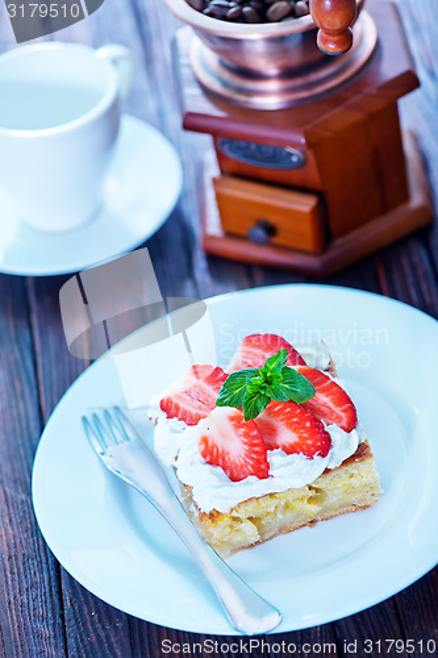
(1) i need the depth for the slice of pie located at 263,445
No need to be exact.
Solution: ~28 inches
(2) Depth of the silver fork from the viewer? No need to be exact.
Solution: ~28 inches
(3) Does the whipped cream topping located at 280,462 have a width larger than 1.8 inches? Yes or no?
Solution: yes
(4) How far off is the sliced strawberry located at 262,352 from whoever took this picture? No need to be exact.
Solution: ~29 inches
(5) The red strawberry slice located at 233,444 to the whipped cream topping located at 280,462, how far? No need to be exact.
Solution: ~1 inch
